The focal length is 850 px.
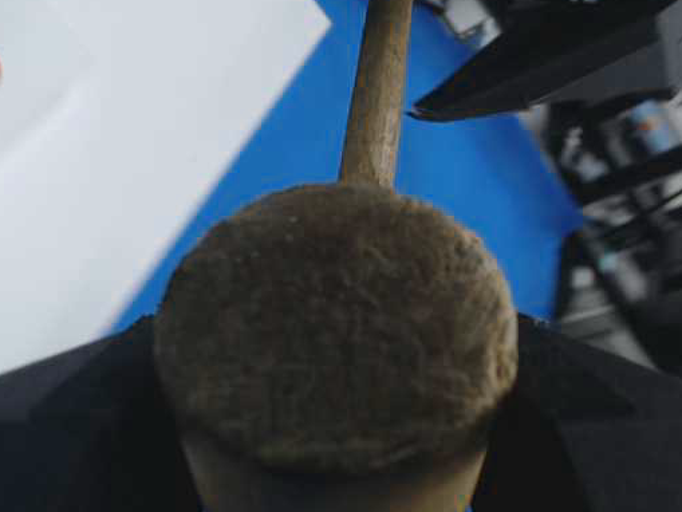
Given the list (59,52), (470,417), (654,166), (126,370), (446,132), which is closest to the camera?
(470,417)

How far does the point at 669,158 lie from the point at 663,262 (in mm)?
130

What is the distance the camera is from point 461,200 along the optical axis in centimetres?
66.2

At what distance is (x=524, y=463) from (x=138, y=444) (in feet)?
0.153

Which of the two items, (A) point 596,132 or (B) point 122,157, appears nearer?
(B) point 122,157

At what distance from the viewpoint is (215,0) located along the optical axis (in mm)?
504

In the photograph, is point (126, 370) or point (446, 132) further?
point (446, 132)

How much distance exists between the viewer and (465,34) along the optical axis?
0.752 meters

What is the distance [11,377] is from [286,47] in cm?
46.2

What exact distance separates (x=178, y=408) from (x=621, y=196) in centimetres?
79.9

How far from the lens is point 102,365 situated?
0.112 metres

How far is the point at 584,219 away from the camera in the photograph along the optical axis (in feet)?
2.794

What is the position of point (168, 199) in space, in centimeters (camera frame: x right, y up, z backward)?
(-8.5, 2.8, -42.2)

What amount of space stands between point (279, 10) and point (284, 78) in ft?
0.170

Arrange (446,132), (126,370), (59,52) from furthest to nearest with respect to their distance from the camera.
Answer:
(446,132) > (59,52) > (126,370)

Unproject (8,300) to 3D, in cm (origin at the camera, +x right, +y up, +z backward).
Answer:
(-13.2, -1.8, -33.6)

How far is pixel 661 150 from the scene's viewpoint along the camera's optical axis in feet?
2.758

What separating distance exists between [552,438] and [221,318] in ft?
0.129

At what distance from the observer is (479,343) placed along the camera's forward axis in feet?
0.300

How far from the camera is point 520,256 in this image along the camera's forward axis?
0.712m

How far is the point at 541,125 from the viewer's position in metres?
0.843

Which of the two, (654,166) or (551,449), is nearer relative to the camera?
(551,449)

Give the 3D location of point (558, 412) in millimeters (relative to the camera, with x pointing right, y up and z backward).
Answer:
(25, -18, -96)
